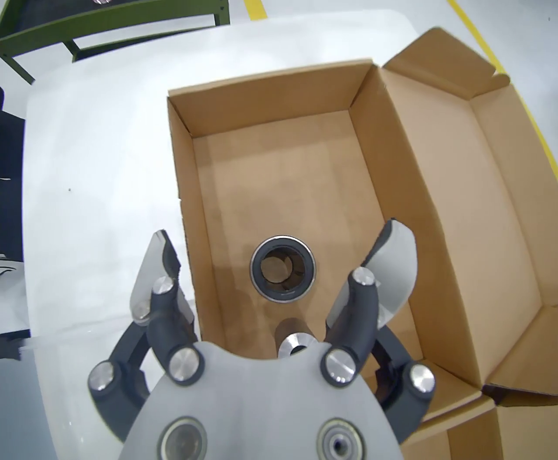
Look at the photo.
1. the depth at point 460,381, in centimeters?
Point 460,381 sits about 16.2 centimeters away.
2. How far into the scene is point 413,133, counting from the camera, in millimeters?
Close to 193 millimeters.
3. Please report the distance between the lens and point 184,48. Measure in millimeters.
282 millimeters or so.
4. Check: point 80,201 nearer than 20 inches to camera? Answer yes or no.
yes
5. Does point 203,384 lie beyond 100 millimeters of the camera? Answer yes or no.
no
